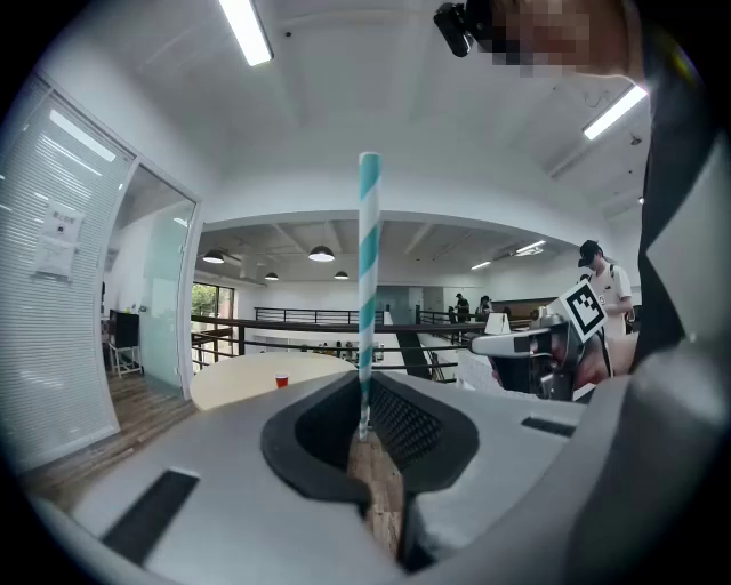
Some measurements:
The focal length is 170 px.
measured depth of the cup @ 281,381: 728 millimeters.
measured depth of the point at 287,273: 7001 millimeters.
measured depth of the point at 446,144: 1695 millimeters.
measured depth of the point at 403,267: 7350 millimeters.
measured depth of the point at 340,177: 1657 millimeters.
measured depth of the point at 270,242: 5259 millimeters.
